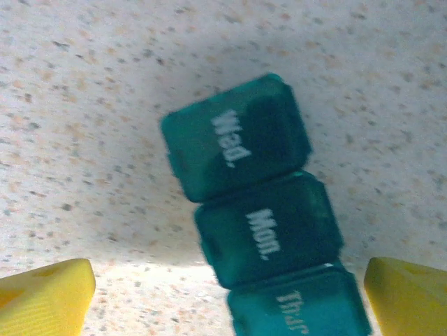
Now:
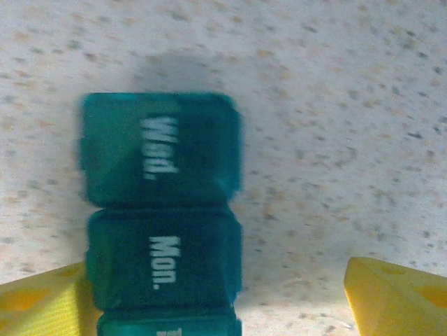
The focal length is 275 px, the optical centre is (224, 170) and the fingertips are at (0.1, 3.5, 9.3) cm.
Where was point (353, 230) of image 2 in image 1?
[410, 217]
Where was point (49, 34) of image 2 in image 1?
[130, 46]
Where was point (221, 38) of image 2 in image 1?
[271, 34]
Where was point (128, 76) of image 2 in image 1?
[190, 75]
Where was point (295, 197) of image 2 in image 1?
[346, 182]
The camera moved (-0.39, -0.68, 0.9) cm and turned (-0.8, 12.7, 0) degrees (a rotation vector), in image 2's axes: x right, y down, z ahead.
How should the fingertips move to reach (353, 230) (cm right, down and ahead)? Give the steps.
Match in image 1: (410, 217)
Lens distortion: small
With the camera's turn undone = (410, 217) rotated by (0.8, -12.7, 0) degrees = (331, 208)
Shift in x = 331 - 353 = -22 px
Pixels from centre = 331 - 224 = 107 px
Depth = (focal length × move right - pixels from centre × move ahead) / shift = (275 × (-0.39) - 107 × 0.9) / (-22) = (-107.25 - 96.3) / (-22) = -203.55 / (-22) = 9.3 cm
Right of the camera = (x - centre x) × depth / focal length = (353 - 224) × 9.3 / 275 = 4.4 cm
Down from the camera = (y - centre y) × depth / focal length = (230 - 170) × 9.3 / 275 = 2.0 cm
From the fingertips = (right, down, depth) - fingertips = (4.4, 2.0, 9.3) - (0.1, 3.5, 9.3) = (4.3, -1.5, 0.0) cm
If I closed now, would that point be between the fingertips? maybe
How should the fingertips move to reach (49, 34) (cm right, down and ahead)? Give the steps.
Match in image 1: (130, 46)
Lens distortion: small
With the camera's turn undone = (130, 46) rotated by (0.8, -12.7, 0) degrees = (54, 27)
Shift in y = 27 - 34 = -7 px, too small to triangulate
Depth ≈ 8.3 cm
Right of the camera ≈ -5.4 cm
Down from the camera ≈ -4.2 cm
From the fingertips = (right, down, depth) - fingertips = (-5.4, -4.2, 8.3) - (0.1, 3.5, 9.3) = (-5.5, -7.7, -1.0) cm
If I closed now, would that point be between the fingertips? no
